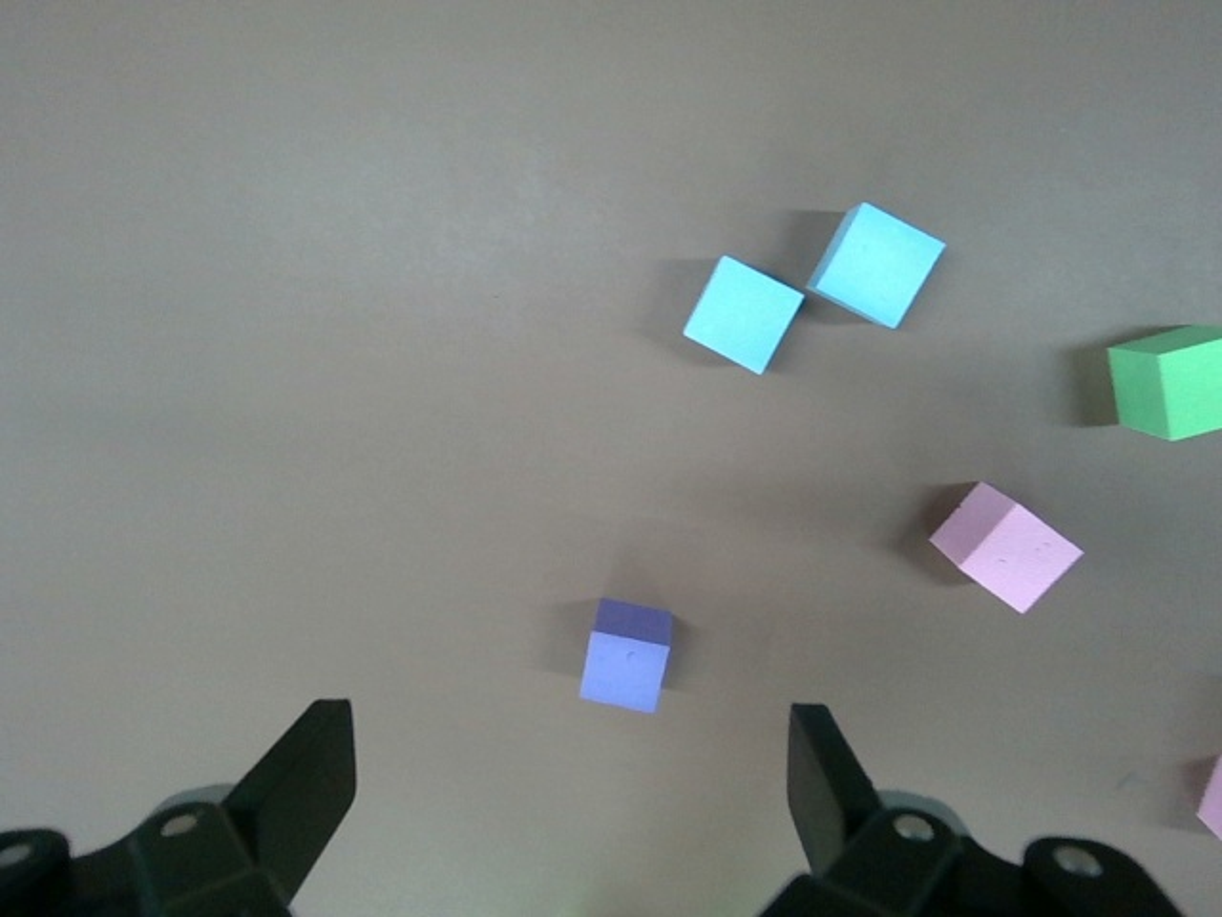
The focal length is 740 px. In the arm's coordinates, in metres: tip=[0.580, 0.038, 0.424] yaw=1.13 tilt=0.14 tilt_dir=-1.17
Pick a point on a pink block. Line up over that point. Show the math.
Pink block: pixel (995, 539)
Going straight down, the gripper lands at: (655, 440)
Error right in the picture ≈ 0.240 m
Error up in the picture ≈ -0.061 m
Picture right, in the arm's axes = (cos(yaw), sin(yaw)) = (cos(1.13), sin(1.13)) = (0.427, 0.904)
Picture up, in the arm's axes = (-sin(yaw), cos(yaw)) = (-0.904, 0.427)
Move = error right × picture right + error up × picture up = 0.240 × (0.427, 0.904) + (-0.061) × (-0.904, 0.427) = (0.158, 0.191) m
Target = tip + move = (0.580, 0.038) + (0.158, 0.191) = (0.738, 0.229) m
Distance to move = √(0.158² + 0.191²) = 0.248 m
Lined up before the move (within 0.02 m)? 0.248 ≥ 0.02, so no
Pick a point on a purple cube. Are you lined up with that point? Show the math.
Purple cube: pixel (631, 640)
Going straight down, the gripper lands at: (655, 440)
Error right in the picture ≈ -0.017 m
Error up in the picture ≈ -0.146 m
Picture right, in the arm's axes = (cos(yaw), sin(yaw)) = (cos(1.13), sin(1.13)) = (0.427, 0.904)
Picture up, in the arm's axes = (-sin(yaw), cos(yaw)) = (-0.904, 0.427)
Move = error right × picture right + error up × picture up = -0.017 × (0.427, 0.904) + (-0.146) × (-0.904, 0.427) = (0.125, -0.078) m
Target = tip + move = (0.580, 0.038) + (0.125, -0.078) = (0.705, -0.040) m
Distance to move = √(0.125² + (-0.078)²) = 0.147 m
Lined up (within 0.02 m)? 0.147 ≥ 0.02, so no
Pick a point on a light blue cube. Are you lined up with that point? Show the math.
Light blue cube: pixel (871, 272)
Going straight down, the gripper lands at: (655, 440)
Error right in the picture ≈ 0.145 m
Error up in the picture ≈ 0.121 m
Picture right, in the arm's axes = (cos(yaw), sin(yaw)) = (cos(1.13), sin(1.13)) = (0.427, 0.904)
Picture up, in the arm's axes = (-sin(yaw), cos(yaw)) = (-0.904, 0.427)
Move = error right × picture right + error up × picture up = 0.145 × (0.427, 0.904) + 0.121 × (-0.904, 0.427) = (-0.047, 0.183) m
Target = tip + move = (0.580, 0.038) + (-0.047, 0.183) = (0.533, 0.221) m
Distance to move = √((-0.047)² + 0.183²) = 0.189 m
Lined up (within 0.02 m)? 0.189 ≥ 0.02, so no
